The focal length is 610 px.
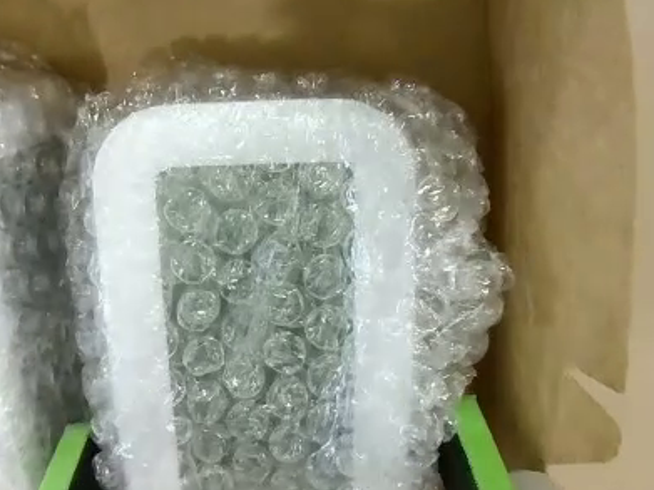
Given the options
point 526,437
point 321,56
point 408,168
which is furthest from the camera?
point 321,56

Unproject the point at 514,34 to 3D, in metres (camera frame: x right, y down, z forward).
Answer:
(0.044, -0.049, 0.131)

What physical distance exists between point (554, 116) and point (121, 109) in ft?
0.28

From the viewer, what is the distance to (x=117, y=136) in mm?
113

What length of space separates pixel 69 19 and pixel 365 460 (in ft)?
0.47

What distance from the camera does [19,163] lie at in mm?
123

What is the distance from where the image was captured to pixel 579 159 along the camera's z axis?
100 millimetres

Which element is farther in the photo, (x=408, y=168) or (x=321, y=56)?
(x=321, y=56)

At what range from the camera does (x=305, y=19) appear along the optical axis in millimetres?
158

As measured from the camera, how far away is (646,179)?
16.9 centimetres

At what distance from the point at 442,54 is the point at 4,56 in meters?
0.12

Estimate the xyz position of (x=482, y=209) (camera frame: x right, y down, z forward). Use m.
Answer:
(0.031, -0.007, 0.120)

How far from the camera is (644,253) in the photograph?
6.97 inches

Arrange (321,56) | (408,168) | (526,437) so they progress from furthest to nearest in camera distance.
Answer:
(321,56)
(526,437)
(408,168)

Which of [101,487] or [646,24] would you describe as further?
[646,24]

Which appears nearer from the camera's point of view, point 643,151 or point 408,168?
point 408,168

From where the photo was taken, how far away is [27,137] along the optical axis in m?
0.12

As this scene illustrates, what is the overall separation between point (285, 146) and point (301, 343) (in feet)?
0.13

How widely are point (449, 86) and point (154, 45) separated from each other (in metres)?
0.08

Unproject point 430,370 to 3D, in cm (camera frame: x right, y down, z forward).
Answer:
(2.2, 2.6, 12.4)

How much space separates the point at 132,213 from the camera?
11.6 centimetres

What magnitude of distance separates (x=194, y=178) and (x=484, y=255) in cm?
5.9

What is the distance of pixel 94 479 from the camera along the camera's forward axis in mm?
128
